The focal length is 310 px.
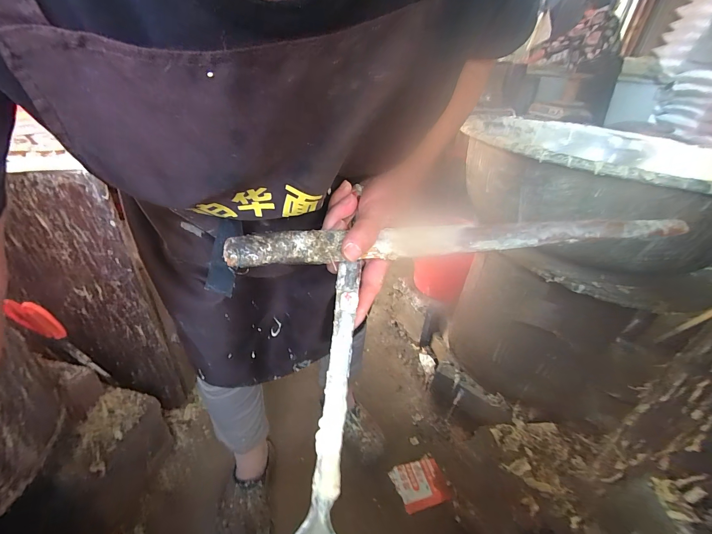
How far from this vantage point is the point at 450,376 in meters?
0.833

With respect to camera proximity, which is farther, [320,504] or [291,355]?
[291,355]

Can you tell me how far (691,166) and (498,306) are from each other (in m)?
0.533

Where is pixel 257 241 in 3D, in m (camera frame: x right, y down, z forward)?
(-0.081, -0.021, 0.259)

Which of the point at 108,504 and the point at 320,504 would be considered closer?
the point at 320,504

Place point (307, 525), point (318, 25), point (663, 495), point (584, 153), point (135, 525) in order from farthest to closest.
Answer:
point (584, 153) > point (135, 525) > point (663, 495) > point (307, 525) > point (318, 25)

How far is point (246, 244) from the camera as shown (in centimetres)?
25.7

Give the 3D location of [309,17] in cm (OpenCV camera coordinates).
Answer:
(-2.3, -12.3, 15.4)

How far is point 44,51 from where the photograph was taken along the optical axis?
142mm

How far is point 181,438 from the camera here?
2.645ft

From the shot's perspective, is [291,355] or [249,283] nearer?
[249,283]

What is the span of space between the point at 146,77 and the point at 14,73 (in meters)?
0.055

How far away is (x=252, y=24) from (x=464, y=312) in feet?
2.534

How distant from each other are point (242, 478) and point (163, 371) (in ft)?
1.070

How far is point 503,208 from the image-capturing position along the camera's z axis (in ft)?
1.946

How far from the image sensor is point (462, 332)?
818 millimetres

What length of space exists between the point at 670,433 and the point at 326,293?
48.0cm

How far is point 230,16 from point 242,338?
0.460 metres

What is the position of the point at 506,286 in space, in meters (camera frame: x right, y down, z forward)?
(0.322, 0.042, 0.671)

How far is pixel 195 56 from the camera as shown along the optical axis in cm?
14.7

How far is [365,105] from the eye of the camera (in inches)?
7.85

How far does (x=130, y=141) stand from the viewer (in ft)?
0.587

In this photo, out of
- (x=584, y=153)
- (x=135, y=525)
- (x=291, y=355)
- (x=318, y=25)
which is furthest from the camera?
(x=584, y=153)
